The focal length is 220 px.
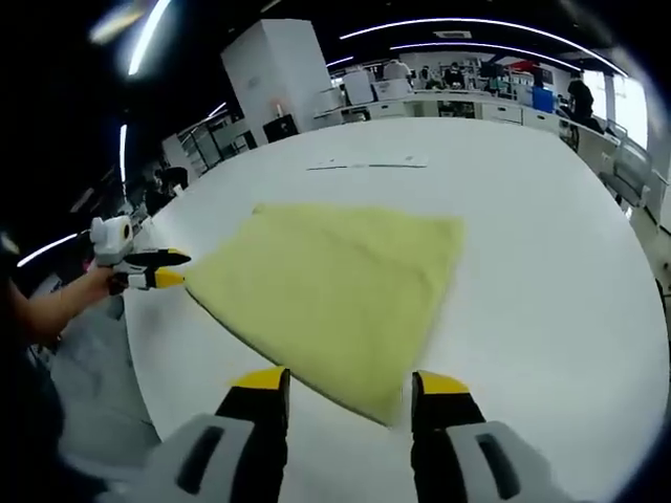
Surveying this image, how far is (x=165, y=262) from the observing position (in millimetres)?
300

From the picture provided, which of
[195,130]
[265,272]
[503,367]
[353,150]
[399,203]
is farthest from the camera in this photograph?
[195,130]

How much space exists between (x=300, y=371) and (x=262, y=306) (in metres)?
0.092

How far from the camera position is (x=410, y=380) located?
0.452 ft

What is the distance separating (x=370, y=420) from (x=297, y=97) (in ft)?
10.094

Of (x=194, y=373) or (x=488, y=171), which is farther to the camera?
(x=488, y=171)

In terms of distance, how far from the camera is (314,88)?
2250 mm

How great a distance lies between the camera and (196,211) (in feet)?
2.091

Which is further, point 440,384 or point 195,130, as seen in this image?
point 195,130

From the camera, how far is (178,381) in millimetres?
179

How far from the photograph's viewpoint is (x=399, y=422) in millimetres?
118

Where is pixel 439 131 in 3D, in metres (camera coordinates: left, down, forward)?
(-0.283, -0.419, 0.534)

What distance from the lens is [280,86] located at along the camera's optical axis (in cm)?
194.6

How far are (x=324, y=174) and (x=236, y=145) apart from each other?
6.308 metres

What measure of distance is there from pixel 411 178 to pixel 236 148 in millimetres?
6489

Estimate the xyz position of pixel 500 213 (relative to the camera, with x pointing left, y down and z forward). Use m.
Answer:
(-0.200, -0.073, 0.231)

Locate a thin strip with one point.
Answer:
(370, 165)

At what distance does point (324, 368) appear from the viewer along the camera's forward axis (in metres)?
0.161
